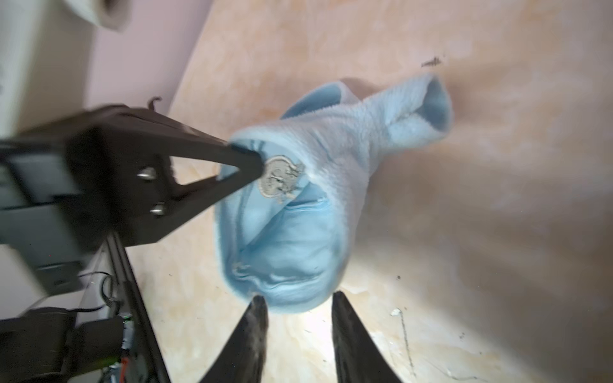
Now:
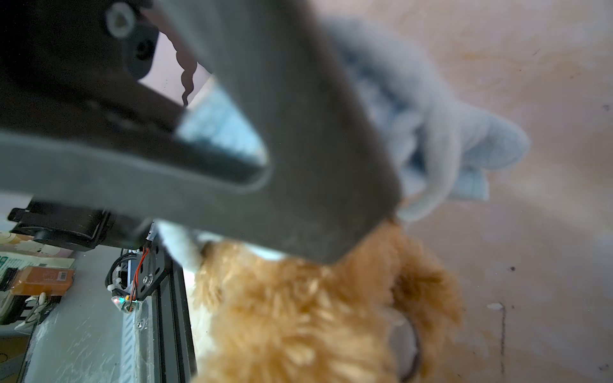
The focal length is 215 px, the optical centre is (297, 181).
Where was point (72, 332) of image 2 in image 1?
out of view
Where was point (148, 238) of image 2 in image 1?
[124, 347]
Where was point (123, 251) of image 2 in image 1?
[103, 370]
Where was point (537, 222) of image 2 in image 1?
[404, 235]
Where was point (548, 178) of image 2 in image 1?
[402, 198]
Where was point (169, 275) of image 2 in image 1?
[154, 378]
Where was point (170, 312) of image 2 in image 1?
out of view
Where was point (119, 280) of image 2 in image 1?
out of view
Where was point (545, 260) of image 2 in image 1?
[414, 264]
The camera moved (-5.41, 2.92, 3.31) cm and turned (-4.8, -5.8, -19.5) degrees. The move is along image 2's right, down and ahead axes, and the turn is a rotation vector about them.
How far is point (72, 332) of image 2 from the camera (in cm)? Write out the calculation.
Same point in image 1: out of view, so can't triangulate
Depth ≈ 40.2 cm
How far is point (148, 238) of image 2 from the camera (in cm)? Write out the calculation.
Same point in image 1: (124, 347)
Lens distortion: small, but non-square pixels can throw off triangulation
Depth ≈ 33.4 cm
